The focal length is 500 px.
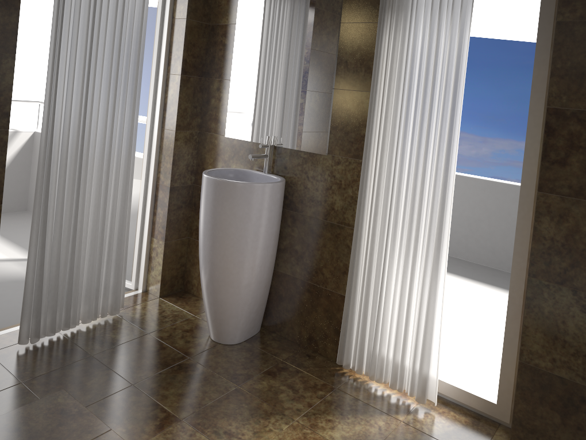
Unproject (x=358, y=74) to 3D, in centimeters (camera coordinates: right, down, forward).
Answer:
(34, -75, 250)

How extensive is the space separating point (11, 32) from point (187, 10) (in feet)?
3.54

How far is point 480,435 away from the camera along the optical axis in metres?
2.39

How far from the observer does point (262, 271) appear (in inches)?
109

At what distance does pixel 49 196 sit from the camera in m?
2.54

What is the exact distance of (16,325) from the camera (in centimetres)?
285

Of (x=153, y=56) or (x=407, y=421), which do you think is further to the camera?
(x=153, y=56)

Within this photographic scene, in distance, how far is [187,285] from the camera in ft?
11.5

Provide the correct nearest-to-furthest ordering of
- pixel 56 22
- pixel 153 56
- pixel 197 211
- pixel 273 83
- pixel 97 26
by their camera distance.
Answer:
pixel 56 22 → pixel 97 26 → pixel 273 83 → pixel 153 56 → pixel 197 211

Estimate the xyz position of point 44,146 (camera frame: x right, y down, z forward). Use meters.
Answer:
(-1.22, -0.36, 2.42)

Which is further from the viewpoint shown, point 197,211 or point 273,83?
point 197,211

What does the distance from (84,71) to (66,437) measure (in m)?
1.60

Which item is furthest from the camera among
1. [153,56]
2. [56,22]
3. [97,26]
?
[153,56]

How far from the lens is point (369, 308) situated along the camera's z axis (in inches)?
103

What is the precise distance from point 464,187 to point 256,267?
9.41 ft

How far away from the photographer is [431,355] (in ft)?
8.20

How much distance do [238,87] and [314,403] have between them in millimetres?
1751

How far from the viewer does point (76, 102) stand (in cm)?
248

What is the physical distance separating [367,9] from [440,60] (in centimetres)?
49

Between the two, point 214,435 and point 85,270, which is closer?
point 214,435

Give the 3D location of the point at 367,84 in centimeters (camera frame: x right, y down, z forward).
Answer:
(39, -69, 248)

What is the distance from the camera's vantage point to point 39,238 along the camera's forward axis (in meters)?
2.55

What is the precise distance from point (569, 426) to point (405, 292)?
2.56ft
